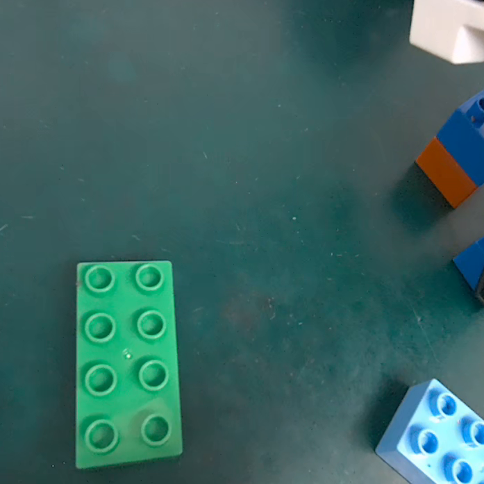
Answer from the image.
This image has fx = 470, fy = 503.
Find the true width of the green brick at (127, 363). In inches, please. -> 1.2 in
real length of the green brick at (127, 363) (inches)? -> 2.5 in
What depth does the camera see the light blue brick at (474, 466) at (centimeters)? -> 17.2 cm
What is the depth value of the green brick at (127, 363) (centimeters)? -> 15.2 cm
